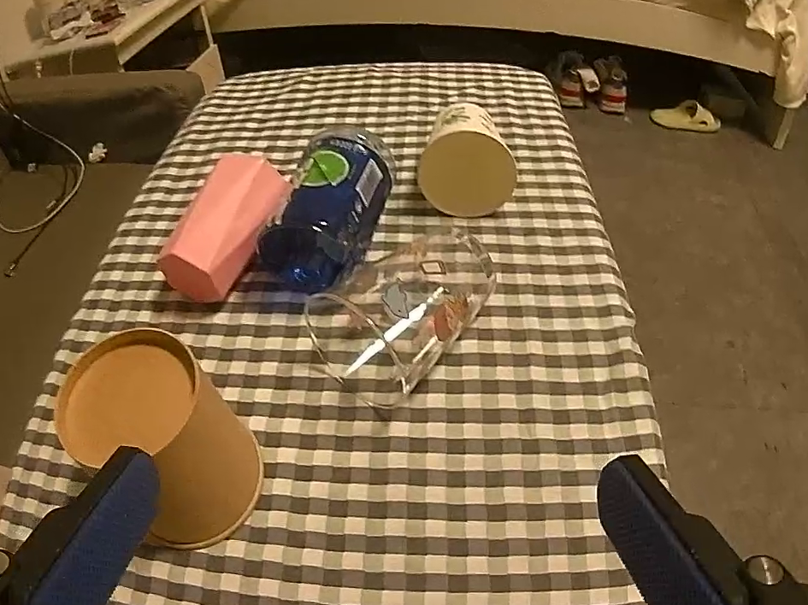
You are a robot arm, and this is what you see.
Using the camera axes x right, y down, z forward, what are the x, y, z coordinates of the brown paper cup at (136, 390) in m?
[-0.110, 0.040, 0.218]
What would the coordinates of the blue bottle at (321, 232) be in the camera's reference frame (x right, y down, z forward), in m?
[-0.035, -0.041, 0.307]
